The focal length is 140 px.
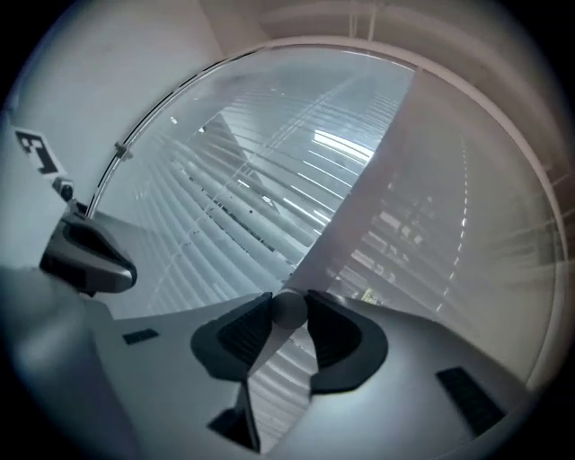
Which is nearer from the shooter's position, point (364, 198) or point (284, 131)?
point (364, 198)

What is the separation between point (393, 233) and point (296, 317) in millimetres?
137

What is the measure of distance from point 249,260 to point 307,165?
15.0 centimetres

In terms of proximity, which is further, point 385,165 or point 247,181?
point 247,181

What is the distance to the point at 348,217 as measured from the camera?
12.2cm

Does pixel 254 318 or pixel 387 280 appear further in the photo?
pixel 387 280

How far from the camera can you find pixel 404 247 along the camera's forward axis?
0.128 metres

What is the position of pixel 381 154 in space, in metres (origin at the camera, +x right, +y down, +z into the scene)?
(0.118, -0.095, 0.141)

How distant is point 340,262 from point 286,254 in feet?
0.224

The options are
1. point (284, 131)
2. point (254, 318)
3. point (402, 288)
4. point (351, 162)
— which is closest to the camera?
point (254, 318)

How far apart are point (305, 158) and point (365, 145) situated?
0.097 m

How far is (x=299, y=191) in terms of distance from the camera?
17.5 cm

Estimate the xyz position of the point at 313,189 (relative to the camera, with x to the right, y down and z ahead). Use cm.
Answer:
(3.2, -5.2, 17.3)

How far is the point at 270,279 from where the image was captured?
0.152 meters

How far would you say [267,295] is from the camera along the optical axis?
0.329 feet

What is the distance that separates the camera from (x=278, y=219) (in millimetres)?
175

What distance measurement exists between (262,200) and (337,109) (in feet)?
0.794

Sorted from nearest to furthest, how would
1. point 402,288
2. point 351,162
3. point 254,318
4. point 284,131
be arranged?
point 254,318
point 402,288
point 351,162
point 284,131

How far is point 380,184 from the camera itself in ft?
0.415

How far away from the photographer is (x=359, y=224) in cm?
11.9

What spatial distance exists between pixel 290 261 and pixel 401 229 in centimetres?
13.8

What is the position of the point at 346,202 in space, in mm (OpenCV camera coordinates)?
(56, -25, 125)

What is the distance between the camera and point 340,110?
20.9cm
